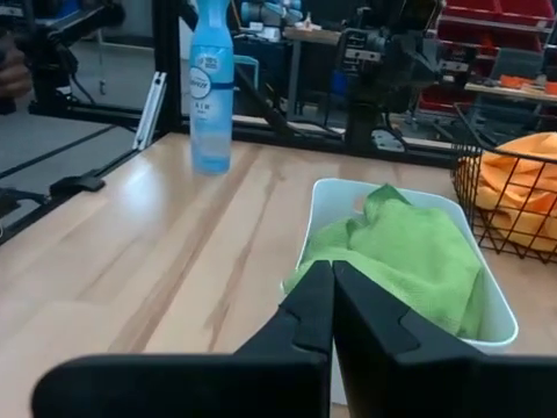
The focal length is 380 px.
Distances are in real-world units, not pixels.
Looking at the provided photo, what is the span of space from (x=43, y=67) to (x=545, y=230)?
838 millimetres

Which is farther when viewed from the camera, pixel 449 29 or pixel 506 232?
pixel 449 29

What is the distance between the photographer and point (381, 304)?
0.076 m

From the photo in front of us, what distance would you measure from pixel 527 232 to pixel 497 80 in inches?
115.22

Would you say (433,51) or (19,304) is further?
(433,51)

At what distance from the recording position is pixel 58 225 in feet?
1.324

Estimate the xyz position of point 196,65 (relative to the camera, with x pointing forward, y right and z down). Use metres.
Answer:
(0.488, -0.105, -0.185)

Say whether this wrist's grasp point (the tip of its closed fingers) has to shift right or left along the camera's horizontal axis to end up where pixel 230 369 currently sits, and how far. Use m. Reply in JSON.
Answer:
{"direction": "left", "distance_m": 0.020}

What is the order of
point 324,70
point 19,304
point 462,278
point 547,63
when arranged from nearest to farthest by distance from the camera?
point 462,278
point 19,304
point 324,70
point 547,63

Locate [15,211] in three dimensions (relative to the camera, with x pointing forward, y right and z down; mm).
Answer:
(392, -267, 3)

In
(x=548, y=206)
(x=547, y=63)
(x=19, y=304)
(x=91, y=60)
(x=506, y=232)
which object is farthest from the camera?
(x=91, y=60)

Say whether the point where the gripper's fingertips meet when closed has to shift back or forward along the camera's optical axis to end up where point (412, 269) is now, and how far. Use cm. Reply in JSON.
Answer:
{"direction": "forward", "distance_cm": 13.9}

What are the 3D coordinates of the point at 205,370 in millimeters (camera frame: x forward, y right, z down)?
(35, -7, 15)

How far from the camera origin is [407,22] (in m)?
0.482

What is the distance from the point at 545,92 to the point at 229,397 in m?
3.297

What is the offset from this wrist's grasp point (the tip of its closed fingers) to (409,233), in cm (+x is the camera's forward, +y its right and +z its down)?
(17.2, 8.3, 0.0)

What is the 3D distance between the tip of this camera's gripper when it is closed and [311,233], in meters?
0.232

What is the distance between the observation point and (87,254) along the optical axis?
362 mm

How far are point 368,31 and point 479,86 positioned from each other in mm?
2637

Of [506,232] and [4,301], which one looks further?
[506,232]

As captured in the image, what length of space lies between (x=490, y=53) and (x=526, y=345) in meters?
3.605

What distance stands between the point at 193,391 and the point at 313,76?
9.289ft

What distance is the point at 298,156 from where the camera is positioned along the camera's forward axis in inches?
26.04

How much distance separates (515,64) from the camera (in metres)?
3.053

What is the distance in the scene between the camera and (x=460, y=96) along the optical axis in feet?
10.062

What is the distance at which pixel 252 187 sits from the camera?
0.531 metres

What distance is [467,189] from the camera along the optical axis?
51.6cm
